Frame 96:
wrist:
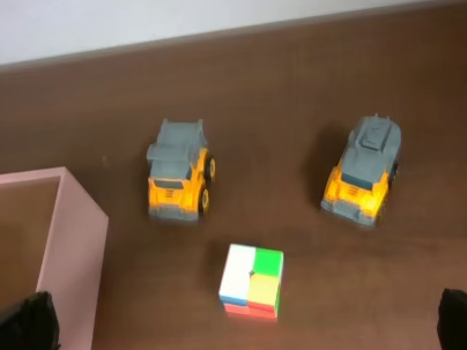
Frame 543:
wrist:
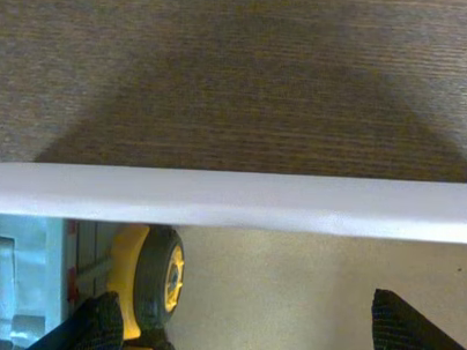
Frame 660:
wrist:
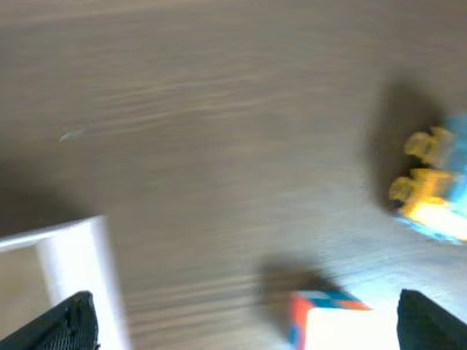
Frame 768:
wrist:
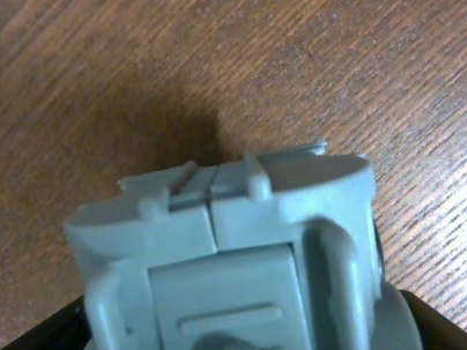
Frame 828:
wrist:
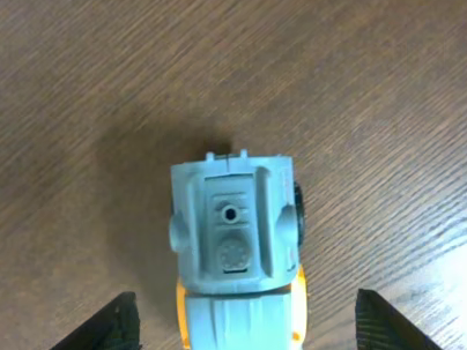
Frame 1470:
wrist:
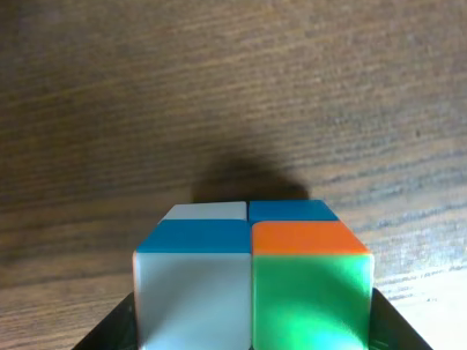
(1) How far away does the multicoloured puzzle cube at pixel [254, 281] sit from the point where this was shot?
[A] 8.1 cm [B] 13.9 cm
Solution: [A]
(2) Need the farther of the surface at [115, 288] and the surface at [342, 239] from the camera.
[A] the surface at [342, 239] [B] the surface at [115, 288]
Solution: [B]
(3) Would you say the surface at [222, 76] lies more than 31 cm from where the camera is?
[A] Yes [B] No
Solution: [B]
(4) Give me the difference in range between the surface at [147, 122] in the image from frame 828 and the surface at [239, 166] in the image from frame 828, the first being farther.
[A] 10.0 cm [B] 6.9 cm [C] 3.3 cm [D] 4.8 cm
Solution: [B]
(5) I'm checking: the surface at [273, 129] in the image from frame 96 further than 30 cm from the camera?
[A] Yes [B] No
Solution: [A]
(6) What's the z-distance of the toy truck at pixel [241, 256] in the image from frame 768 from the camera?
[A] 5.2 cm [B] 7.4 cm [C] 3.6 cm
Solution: [A]
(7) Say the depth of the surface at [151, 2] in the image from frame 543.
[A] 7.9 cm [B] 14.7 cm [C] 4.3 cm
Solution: [B]
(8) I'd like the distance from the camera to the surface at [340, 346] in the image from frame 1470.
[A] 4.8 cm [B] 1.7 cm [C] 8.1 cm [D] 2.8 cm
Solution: [C]
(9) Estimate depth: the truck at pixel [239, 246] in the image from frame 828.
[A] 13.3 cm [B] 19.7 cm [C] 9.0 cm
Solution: [A]
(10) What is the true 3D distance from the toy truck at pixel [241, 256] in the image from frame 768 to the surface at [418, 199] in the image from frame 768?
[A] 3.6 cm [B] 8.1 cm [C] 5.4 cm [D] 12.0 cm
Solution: [B]
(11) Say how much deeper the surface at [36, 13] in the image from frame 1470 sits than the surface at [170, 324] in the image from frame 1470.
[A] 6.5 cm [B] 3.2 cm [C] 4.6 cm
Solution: [C]
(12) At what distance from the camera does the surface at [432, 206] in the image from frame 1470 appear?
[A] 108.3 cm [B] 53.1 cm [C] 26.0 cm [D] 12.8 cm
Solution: [D]
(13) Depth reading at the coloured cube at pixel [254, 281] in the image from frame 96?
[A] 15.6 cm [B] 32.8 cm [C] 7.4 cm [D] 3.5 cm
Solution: [B]
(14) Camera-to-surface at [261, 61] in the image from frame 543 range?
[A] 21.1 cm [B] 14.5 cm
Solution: [B]
